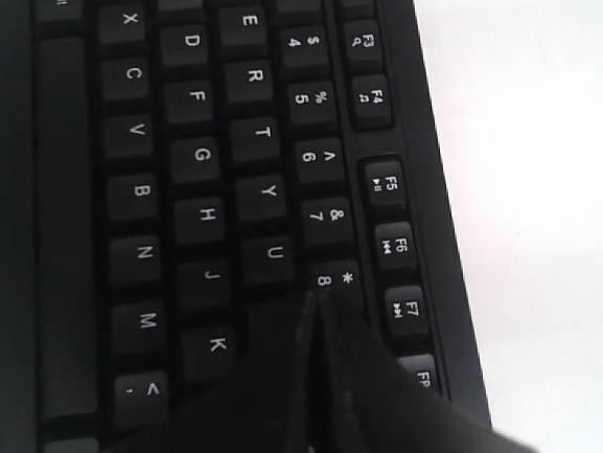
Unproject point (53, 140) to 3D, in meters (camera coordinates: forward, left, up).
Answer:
(0.158, 0.075, 0.026)

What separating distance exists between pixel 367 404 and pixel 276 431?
0.046ft

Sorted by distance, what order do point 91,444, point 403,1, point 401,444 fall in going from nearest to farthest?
point 401,444 → point 91,444 → point 403,1

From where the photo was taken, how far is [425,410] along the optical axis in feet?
0.22

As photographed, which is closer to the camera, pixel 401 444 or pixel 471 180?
pixel 401 444

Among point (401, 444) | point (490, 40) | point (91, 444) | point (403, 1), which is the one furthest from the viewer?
point (490, 40)

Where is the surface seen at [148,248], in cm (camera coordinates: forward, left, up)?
(15.2, 4.4, -0.6)

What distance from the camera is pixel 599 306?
176 millimetres

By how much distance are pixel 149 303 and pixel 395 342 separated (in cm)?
7.1

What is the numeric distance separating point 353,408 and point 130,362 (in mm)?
96

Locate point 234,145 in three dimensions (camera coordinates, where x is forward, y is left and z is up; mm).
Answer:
(157, 20, 25)

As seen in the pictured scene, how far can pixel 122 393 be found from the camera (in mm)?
144

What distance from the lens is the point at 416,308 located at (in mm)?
150

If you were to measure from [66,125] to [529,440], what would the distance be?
176mm

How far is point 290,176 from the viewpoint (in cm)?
15.8

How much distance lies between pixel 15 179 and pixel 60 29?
0.05 metres

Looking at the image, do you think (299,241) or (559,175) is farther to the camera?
(559,175)

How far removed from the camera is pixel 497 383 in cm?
17.0

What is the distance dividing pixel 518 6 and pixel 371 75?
75 mm

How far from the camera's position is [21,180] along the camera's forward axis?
6.23 inches

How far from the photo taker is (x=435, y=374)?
147 millimetres

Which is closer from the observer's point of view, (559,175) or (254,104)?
(254,104)

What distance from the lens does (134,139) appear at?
0.16 m
